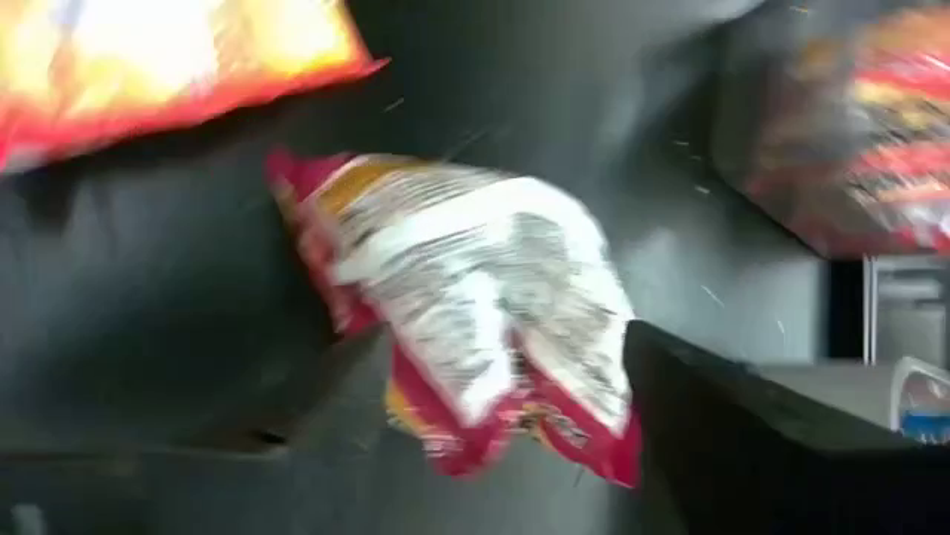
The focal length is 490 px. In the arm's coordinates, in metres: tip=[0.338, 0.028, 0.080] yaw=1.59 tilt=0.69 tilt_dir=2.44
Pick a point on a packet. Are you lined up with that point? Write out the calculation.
Packet: pixel (453, 251)
Going straight down, the gripper lands at: (474, 343)
Error right in the picture ≈ -0.006 m
Error up in the picture ≈ 0.024 m
Picture right, in the arm's axes = (cos(yaw), sin(yaw)) = (cos(1.59), sin(1.59)) = (-0.019, 1.000)
Picture up, in the arm's axes = (-sin(yaw), cos(yaw)) = (-1.000, -0.019)
Move = error right × picture right + error up × picture up = -0.006 × (-0.019, 1.000) + 0.024 × (-1.000, -0.019) = (-0.024, -0.006) m
Target = tip + move = (0.338, 0.028) + (-0.024, -0.006) = (0.314, 0.022) m
Length of the move = √((-0.024)² + (-0.006)²) = 0.025 m
Lined up (within 0.02 m)? 0.025 ≥ 0.02, so no
